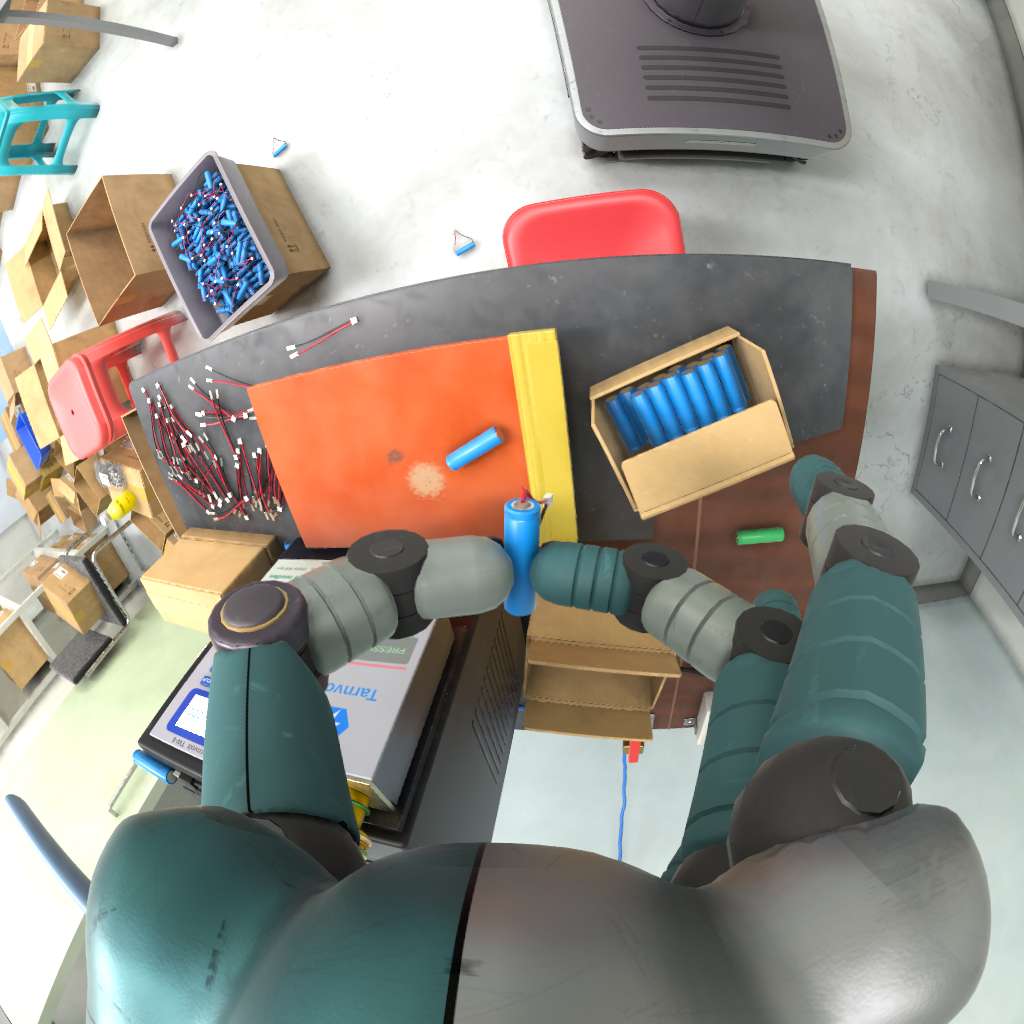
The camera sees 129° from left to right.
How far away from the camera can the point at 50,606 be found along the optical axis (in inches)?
67.09

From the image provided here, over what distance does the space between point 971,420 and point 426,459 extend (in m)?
1.32

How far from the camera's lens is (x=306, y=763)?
0.08 metres

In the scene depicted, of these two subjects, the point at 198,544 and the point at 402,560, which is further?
the point at 198,544

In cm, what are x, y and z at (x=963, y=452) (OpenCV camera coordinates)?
(120.1, -15.8, 77.0)

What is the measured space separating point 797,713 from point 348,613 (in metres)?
0.13

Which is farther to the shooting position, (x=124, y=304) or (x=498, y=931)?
(x=124, y=304)

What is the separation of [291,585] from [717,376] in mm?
320

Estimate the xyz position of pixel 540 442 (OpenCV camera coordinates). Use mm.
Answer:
(22, -54, 349)

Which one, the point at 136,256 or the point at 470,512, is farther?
the point at 136,256

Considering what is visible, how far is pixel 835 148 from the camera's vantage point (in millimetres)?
481

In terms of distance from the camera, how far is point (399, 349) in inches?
14.67

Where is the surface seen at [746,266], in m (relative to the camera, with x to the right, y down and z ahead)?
(0.184, -0.193, 0.286)

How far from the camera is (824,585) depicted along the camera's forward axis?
0.09 m

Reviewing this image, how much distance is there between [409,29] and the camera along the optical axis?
642 mm

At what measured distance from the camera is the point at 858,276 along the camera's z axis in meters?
0.27

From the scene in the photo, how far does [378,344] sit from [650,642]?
358 millimetres

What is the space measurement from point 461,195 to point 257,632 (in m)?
1.11

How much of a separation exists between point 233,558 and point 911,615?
0.58 meters

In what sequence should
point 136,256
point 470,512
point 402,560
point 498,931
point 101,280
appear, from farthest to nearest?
1. point 101,280
2. point 136,256
3. point 470,512
4. point 402,560
5. point 498,931

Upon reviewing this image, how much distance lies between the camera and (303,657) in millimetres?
125

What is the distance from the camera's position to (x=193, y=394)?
0.43 m

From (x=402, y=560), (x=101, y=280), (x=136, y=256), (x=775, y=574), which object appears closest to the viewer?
(x=402, y=560)
